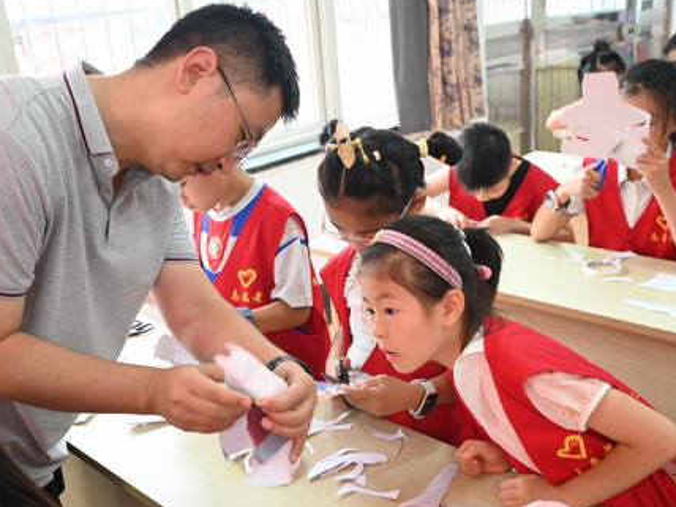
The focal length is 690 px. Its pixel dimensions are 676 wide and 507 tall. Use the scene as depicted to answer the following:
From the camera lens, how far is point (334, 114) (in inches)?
177

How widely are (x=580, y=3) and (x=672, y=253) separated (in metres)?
4.60

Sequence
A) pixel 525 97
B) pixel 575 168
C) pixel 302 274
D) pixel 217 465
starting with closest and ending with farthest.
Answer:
pixel 217 465, pixel 302 274, pixel 575 168, pixel 525 97

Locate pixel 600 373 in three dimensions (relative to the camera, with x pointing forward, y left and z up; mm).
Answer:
(1188, -448, -205)

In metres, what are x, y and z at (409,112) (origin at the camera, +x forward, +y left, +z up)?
(4.55, -0.47, 0.91)

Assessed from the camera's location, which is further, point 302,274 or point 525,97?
point 525,97

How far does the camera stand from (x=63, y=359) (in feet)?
3.07

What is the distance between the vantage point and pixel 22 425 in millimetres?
1116

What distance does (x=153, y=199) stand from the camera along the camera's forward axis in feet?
3.94

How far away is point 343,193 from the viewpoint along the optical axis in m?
1.72

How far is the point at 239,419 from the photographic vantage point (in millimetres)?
1072

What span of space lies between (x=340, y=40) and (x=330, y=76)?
0.33 meters

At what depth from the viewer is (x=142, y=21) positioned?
3.61 m

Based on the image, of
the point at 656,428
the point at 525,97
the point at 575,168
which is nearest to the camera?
the point at 656,428

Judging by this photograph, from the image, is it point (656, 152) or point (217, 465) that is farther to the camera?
point (656, 152)

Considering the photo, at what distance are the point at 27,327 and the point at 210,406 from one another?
311mm

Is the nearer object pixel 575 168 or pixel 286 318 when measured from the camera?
pixel 286 318

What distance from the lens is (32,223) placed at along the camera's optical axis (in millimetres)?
927

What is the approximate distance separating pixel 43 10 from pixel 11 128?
2.64 metres

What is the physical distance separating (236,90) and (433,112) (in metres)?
3.75

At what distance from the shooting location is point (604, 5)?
21.7ft

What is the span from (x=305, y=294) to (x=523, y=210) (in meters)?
1.33

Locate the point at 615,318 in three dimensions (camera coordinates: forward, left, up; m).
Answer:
(1.95, -0.77, -0.18)
